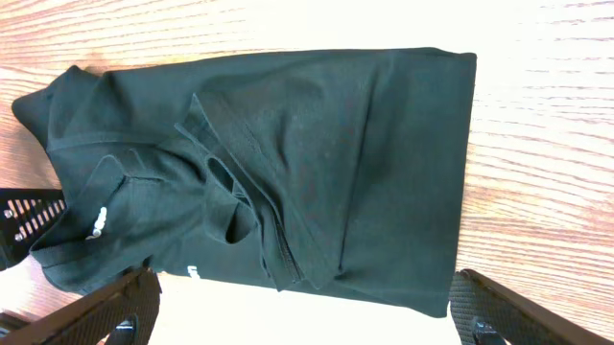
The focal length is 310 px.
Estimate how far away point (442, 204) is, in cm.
22.6
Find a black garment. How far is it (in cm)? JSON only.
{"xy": [270, 163], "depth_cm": 23.3}
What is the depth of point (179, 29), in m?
0.257
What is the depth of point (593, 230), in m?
0.203
